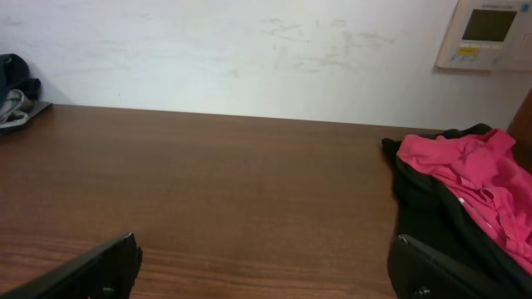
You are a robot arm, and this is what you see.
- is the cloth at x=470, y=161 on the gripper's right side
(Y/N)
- Y
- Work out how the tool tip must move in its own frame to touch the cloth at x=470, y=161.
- 295 mm right, 105 mm down, 272 mm forward
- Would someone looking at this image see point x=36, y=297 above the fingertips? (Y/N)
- N
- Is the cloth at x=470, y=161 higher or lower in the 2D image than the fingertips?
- higher
